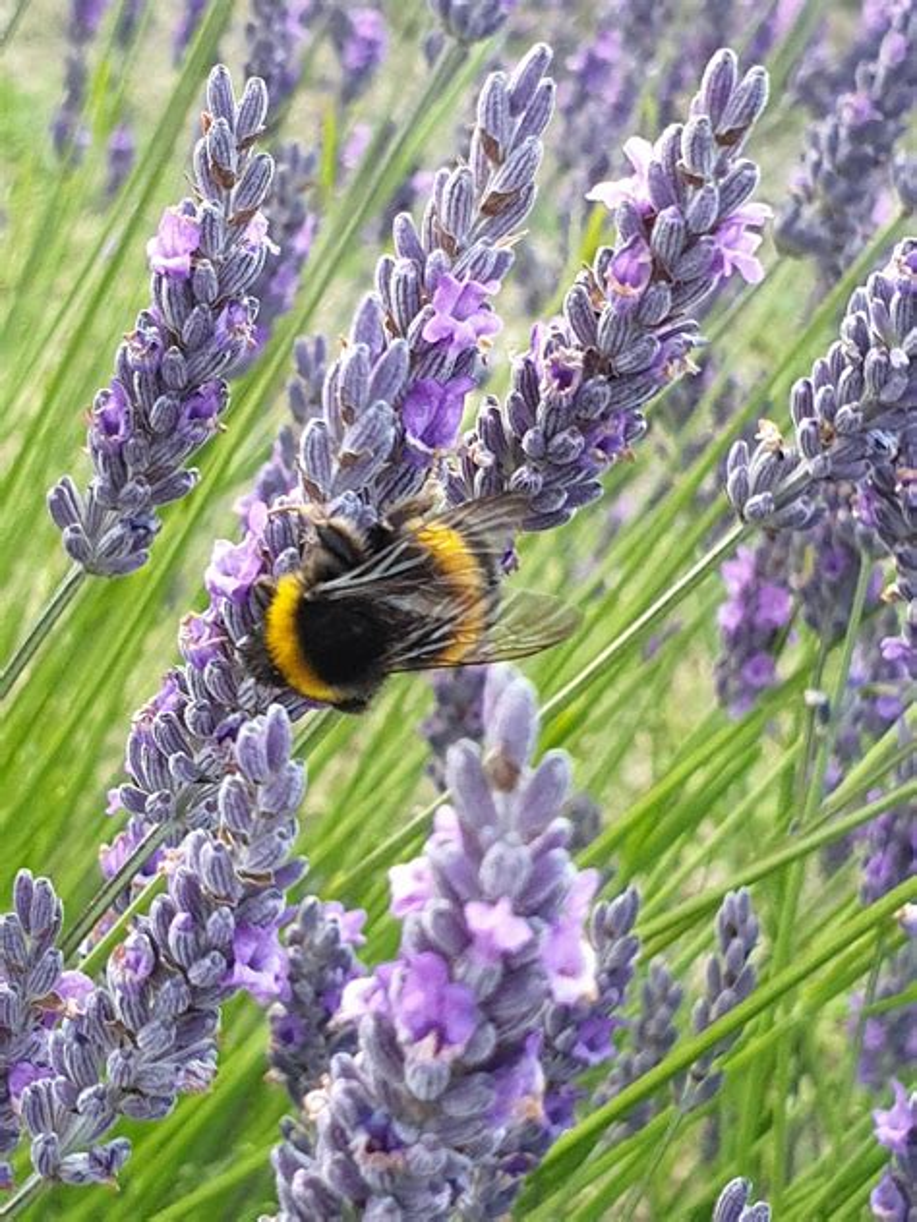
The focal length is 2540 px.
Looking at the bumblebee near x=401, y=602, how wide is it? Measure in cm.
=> It measures about 0.9 cm.
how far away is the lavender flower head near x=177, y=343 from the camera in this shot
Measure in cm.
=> The camera is 15.9 cm from the lavender flower head near x=177, y=343.
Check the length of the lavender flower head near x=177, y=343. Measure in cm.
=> Roughly 3.2 cm at its longest.
